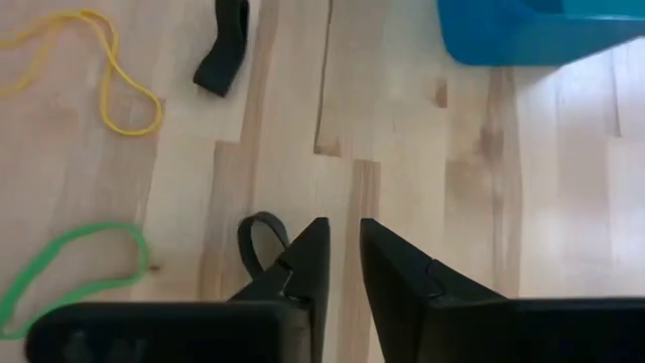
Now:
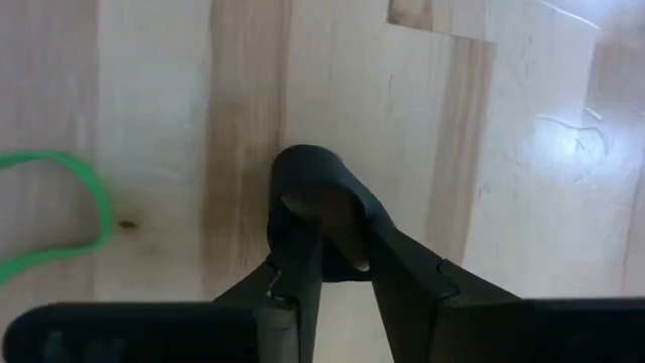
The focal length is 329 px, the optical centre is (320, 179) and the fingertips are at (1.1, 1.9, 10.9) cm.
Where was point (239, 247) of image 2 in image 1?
[220, 284]
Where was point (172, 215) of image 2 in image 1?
[183, 261]
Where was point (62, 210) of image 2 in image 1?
[117, 259]
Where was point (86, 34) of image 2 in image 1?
[147, 164]
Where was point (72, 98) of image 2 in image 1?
[135, 195]
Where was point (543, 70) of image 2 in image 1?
[413, 177]
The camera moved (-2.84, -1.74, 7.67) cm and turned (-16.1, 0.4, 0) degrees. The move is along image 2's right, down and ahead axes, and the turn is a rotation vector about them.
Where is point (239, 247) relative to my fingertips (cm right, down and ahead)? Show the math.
Match in image 1: (220, 284)
Lens distortion: small
Without the rotation = (220, 284) rotated by (16.1, -0.4, 0) degrees = (222, 188)
Disparity in y = 188 - 247 = -59 px
Pixels from centre = 188 - 179 = 9 px
Depth = (focal length × move down - pixels from centre × move ahead) / disparity = (329 × (-1.74) - 9 × 7.67) / (-59) = (-572.46 - 69.03) / (-59) = -641.49 / (-59) = 10.9 cm
Right of the camera = (x - centre x) × depth / focal length = (239 - 320) × 10.9 / 329 = -2.7 cm
Down from the camera = (y - centre y) × depth / focal length = (247 - 179) × 10.9 / 329 = 2.3 cm
Offset = (right, down, depth) - fingertips = (-2.7, 2.3, 10.9) - (1.1, 1.9, 10.9) = (-3.8, 0.4, 0.0) cm
Between the fingers? maybe
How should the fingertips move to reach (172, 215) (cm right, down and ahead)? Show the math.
Match in image 1: (183, 261)
Lens distortion: small
Without the rotation = (183, 261) rotated by (16.1, -0.4, 0) degrees = (184, 167)
Disparity in y = 167 - 215 = -48 px
Pixels from centre = 167 - 179 = -12 px
Depth = (focal length × move down - pixels from centre × move ahead) / disparity = (329 × (-1.74) - (-12) × 7.67) / (-48) = (-572.46 - (-92.04)) / (-48) = -480.42 / (-48) = 10.0 cm
Right of the camera = (x - centre x) × depth / focal length = (172 - 320) × 10.0 / 329 = -4.5 cm
Down from the camera = (y - centre y) × depth / focal length = (215 - 179) × 10.0 / 329 = 1.1 cm
Offset = (right, down, depth) - fingertips = (-4.5, 1.1, 10.0) - (1.1, 1.9, 10.9) = (-5.6, -0.8, -0.9) cm
Between the fingers? no
